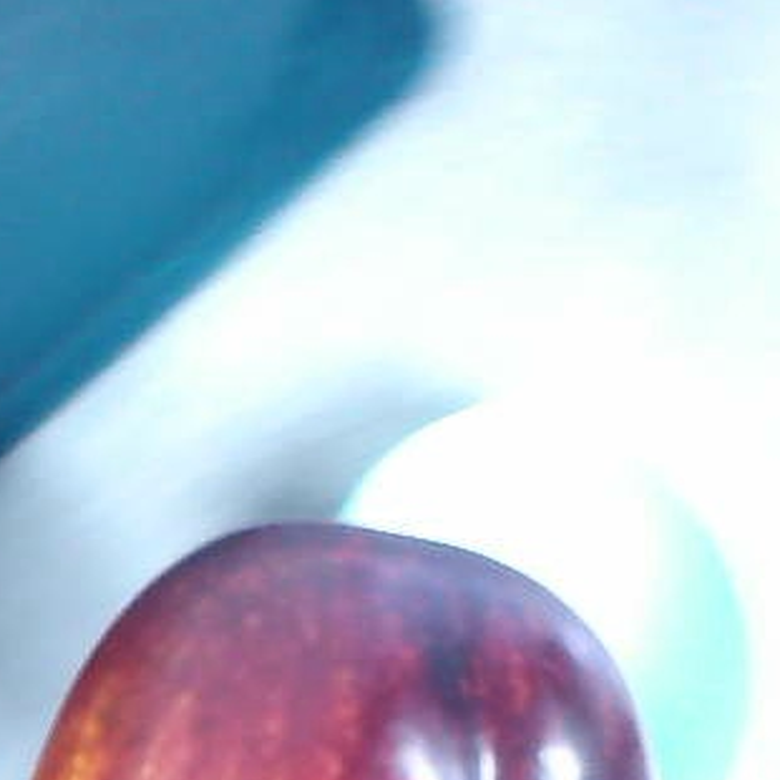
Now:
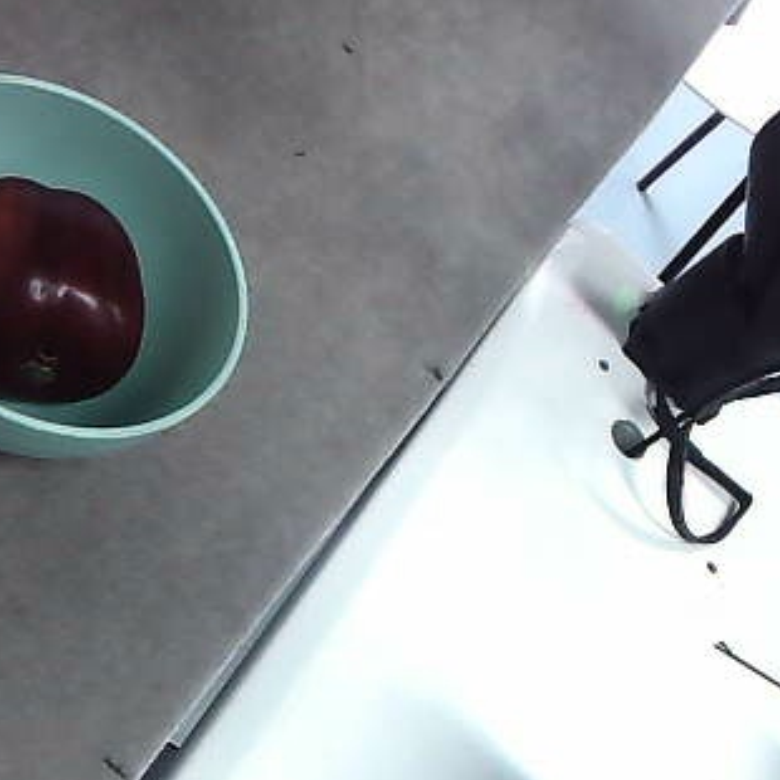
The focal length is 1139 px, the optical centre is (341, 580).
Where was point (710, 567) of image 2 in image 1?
out of view
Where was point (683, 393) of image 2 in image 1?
out of view
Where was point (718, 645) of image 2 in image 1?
out of view
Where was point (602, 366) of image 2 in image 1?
out of view
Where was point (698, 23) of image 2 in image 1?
out of view
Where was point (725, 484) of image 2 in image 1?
out of view
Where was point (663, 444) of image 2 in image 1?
out of view
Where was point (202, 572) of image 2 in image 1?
out of view
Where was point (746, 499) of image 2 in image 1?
out of view
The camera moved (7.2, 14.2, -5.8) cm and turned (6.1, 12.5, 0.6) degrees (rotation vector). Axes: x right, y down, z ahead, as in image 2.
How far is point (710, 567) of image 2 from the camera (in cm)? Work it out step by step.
Match in image 1: out of view, so can't triangulate
Depth ≈ 51.4 cm
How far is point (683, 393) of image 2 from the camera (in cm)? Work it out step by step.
Match in image 1: out of view, so can't triangulate
Depth ≈ 52.0 cm
